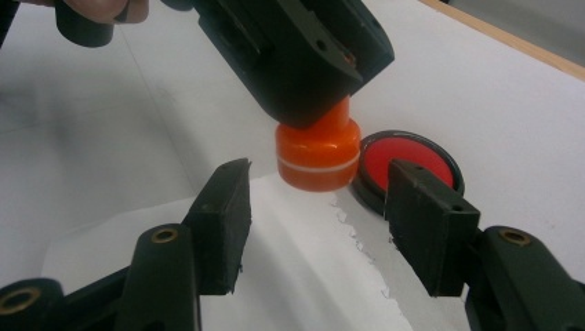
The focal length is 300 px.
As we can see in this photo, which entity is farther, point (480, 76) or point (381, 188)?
point (480, 76)

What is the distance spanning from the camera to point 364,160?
188 millimetres

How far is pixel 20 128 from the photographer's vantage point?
0.20 m

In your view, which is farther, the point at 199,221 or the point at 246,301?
the point at 246,301

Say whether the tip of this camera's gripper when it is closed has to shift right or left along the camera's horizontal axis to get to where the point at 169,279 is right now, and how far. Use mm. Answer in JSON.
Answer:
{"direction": "left", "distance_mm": 31}

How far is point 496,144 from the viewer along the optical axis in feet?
0.75

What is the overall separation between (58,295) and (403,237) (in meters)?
0.09

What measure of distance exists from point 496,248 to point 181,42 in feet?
1.00

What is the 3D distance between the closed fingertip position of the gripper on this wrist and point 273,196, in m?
0.07

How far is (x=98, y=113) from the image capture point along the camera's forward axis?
21.3 cm

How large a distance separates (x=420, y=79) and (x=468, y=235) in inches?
9.72

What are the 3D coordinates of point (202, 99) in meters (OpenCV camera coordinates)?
(-0.070, -0.051, 0.233)

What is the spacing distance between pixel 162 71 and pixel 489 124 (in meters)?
0.28

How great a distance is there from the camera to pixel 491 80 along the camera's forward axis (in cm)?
29.2

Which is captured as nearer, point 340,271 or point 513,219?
point 340,271

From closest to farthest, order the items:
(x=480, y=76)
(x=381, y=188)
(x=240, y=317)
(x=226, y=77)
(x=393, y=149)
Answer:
(x=240, y=317) → (x=381, y=188) → (x=393, y=149) → (x=226, y=77) → (x=480, y=76)

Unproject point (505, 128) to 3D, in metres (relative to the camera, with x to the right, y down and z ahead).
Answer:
(0.173, -0.029, 0.241)

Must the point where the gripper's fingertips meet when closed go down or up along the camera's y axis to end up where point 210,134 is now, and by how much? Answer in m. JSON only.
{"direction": "up", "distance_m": 0.028}

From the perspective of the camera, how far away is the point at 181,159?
0.625ft

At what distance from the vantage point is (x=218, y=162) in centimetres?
19.2

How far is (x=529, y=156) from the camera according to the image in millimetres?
221

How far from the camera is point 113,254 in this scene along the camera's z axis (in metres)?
0.15

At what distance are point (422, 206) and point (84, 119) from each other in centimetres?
22.4

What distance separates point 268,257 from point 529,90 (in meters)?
0.30

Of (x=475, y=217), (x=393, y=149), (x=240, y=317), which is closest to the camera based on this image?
(x=475, y=217)

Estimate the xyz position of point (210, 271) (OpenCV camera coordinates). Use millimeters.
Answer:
(-20, 26, 72)

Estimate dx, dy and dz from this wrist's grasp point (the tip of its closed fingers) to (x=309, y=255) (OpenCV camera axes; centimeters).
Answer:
(0.0, 4.0, 4.2)
